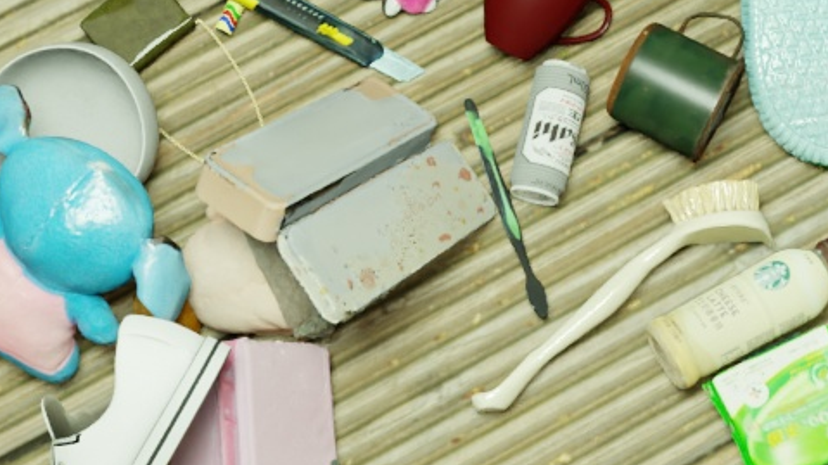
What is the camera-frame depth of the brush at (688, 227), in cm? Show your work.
Edges: (473, 397), (762, 211)
Real span across the view ≈ 25.8 cm
Span in the image = √((762 − 473)² + (397 − 211)²) = 344 px
Focal length ≈ 1590 px
Distance = focal length × real span ÷ span in the image = 1590 × 25.8 ÷ 344 = 119.2 cm
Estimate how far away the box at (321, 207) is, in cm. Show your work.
Edges: (193, 301), (463, 156)
Real span across the view ≈ 22.3 cm
Span in the image = √((463 − 193)² + (301 − 156)²) = 306 px
Distance = focal length × real span ÷ span in the image = 1590 × 22.3 ÷ 306 = 115.9 cm
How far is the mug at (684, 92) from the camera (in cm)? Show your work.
Edges: (700, 41), (654, 141)
Real span across the view ≈ 8.4 cm
Span in the image = √((700 − 654)² + (141 − 41)²) = 110 px
Distance = focal length × real span ÷ span in the image = 1590 × 8.4 ÷ 110 = 121.4 cm
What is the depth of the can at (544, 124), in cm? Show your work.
Edges: (567, 61), (531, 204)
Real span across the view ≈ 11.4 cm
Span in the image = √((567 − 531)² + (204 − 61)²) = 147 px
Distance = focal length × real span ÷ span in the image = 1590 × 11.4 ÷ 147 = 123.3 cm
